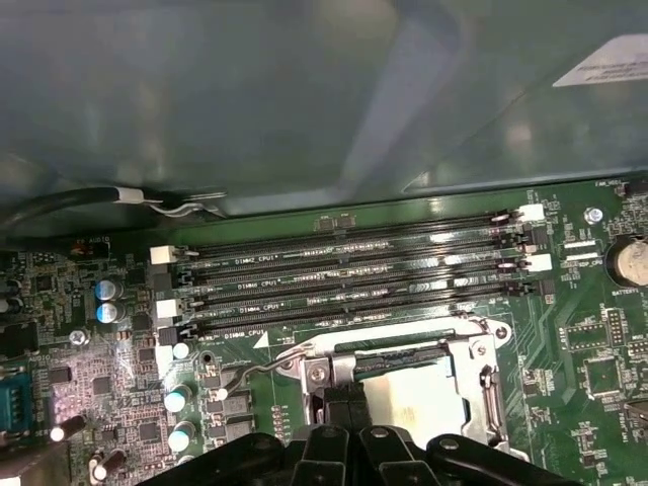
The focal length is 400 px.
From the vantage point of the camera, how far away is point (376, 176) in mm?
140

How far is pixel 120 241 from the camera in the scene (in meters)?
0.17

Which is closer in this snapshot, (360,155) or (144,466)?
(360,155)

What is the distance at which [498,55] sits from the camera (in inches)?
2.50

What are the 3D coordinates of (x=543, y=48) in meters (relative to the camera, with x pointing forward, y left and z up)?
(0.062, -0.035, 0.031)

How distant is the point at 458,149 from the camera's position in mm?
115

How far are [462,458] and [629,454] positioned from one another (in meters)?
0.13

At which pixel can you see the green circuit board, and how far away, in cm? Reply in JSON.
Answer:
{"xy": [587, 334], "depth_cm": 17.9}

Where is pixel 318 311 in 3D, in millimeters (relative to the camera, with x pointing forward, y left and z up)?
(169, 1, -27)

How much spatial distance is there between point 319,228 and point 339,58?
0.11 meters

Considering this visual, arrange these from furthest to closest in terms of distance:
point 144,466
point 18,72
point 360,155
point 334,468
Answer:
point 144,466 > point 360,155 > point 334,468 > point 18,72

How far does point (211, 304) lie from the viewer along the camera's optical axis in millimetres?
164

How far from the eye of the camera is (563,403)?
0.18 m

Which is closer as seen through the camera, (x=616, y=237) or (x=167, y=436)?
(x=167, y=436)

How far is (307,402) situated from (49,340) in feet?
0.35

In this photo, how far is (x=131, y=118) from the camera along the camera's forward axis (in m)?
0.08

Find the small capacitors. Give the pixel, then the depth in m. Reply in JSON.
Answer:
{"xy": [180, 400], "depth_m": 0.156}

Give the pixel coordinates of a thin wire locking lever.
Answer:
(264, 369)

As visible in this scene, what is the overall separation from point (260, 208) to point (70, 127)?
9.6cm

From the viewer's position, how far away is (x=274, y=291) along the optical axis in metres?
0.17
